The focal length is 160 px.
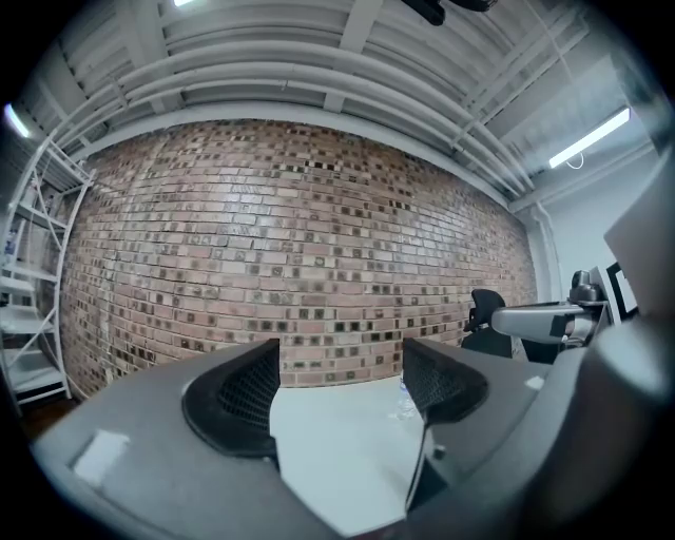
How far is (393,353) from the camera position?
0.736 meters

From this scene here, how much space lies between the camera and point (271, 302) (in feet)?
2.104

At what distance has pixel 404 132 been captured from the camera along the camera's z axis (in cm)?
115.6

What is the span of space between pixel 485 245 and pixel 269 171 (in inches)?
71.28

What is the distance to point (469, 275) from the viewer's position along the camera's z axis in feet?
3.293

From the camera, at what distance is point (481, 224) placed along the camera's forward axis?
1204 mm

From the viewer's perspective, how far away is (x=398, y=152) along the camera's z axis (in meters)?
1.065

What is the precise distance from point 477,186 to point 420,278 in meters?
1.570

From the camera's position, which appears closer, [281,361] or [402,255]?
[281,361]

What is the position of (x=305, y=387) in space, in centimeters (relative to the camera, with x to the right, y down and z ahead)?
(-15.0, 53.9, 59.8)

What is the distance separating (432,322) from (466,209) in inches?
43.16

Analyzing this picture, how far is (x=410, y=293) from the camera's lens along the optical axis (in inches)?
32.69

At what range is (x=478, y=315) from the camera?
0.497m

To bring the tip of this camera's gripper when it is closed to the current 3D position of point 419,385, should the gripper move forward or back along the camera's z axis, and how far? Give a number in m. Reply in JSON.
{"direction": "back", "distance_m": 0.042}

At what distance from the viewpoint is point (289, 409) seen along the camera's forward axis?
1.420ft

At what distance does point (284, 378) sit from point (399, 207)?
3.653 feet

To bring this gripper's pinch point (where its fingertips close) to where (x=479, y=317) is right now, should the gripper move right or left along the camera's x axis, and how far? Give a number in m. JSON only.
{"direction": "right", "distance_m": 0.551}

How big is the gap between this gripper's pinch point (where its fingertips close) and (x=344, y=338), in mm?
644

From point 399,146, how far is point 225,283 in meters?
1.533

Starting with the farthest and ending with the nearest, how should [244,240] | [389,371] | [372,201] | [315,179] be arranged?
[372,201], [315,179], [389,371], [244,240]

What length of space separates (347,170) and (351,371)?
1.109 m

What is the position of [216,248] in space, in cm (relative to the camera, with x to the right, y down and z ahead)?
(-55.4, -8.3, 61.4)

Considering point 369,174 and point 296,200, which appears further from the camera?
point 369,174

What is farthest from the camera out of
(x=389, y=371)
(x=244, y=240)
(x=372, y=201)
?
(x=372, y=201)

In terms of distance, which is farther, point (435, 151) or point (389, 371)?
point (435, 151)

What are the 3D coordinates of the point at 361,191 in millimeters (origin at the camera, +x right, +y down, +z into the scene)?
(130, -443, 878)

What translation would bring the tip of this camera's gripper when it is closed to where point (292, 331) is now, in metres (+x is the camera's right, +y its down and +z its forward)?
(-0.207, 0.227, 0.530)
